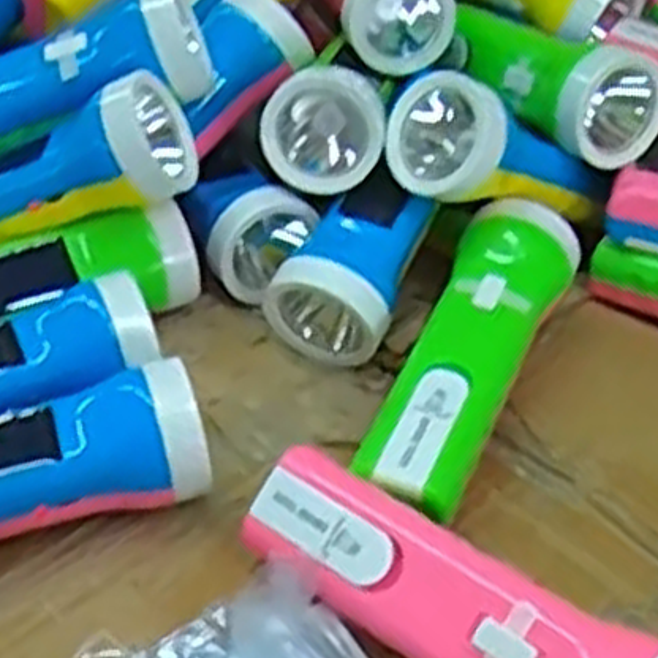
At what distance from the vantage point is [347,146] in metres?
0.531

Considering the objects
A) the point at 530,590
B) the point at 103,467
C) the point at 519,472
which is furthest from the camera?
the point at 519,472

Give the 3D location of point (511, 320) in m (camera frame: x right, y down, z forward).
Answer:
(0.076, -0.004, 0.486)

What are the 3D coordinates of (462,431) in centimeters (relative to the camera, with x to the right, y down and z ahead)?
(5.1, 3.9, 44.8)

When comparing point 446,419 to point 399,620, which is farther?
point 446,419

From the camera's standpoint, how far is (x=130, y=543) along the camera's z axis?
17.29 inches

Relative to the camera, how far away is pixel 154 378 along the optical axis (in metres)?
0.431

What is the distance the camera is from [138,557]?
43.5 cm

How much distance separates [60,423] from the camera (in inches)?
16.70

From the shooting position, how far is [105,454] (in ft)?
1.378

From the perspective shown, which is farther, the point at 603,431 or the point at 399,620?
the point at 603,431

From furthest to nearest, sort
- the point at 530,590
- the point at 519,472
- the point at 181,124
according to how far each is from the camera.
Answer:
the point at 181,124
the point at 519,472
the point at 530,590

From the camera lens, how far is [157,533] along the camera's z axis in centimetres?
44.2

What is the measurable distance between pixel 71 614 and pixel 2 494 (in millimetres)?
48

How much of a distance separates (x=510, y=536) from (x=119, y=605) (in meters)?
0.148

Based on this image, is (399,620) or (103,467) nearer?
(399,620)

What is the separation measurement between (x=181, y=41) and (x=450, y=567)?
27.0 cm

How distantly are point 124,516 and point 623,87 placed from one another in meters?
0.292

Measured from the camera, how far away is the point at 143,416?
0.426 metres

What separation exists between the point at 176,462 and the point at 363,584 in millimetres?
83

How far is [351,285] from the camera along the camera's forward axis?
1.617 feet

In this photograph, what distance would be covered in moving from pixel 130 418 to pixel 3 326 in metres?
0.076

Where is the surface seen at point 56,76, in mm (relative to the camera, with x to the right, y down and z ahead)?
(-120, -111, 516)
